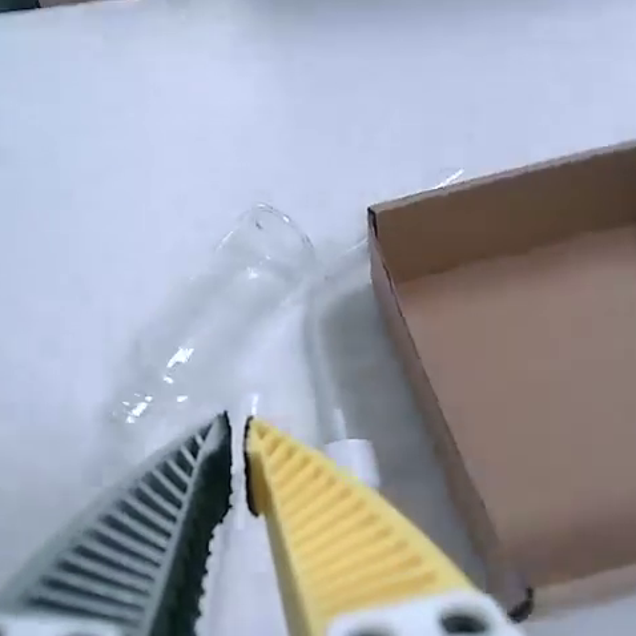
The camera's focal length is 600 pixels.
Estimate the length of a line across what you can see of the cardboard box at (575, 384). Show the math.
Real size ~ 16.0 cm
Opposite edges: (526, 168), (622, 589)
Apparent size = sqrt((622 - 526)**2 + (589 - 168)**2) = 432 px
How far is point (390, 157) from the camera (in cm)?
33.6
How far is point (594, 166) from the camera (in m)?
0.255
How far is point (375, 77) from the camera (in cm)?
37.4
